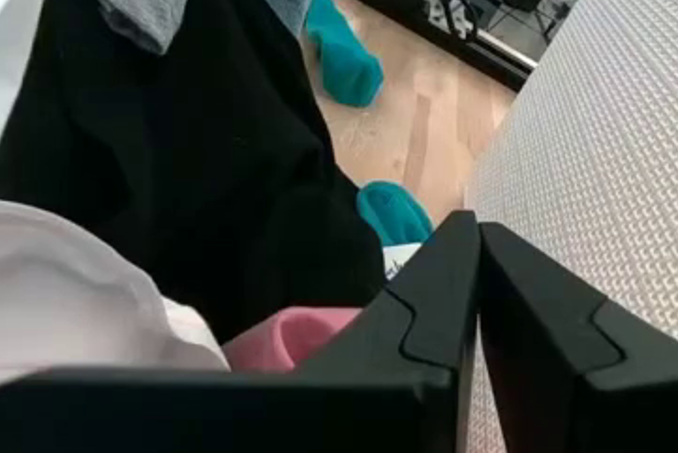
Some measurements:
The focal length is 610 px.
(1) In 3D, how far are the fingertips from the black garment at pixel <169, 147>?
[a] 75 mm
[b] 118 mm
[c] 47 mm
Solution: b
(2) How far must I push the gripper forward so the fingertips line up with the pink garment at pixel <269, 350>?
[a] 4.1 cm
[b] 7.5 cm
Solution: a
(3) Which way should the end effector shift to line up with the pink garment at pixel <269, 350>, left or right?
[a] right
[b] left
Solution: b
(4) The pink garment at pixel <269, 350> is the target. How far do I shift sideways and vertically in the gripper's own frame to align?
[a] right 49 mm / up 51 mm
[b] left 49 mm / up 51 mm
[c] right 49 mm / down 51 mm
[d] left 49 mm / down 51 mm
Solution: d
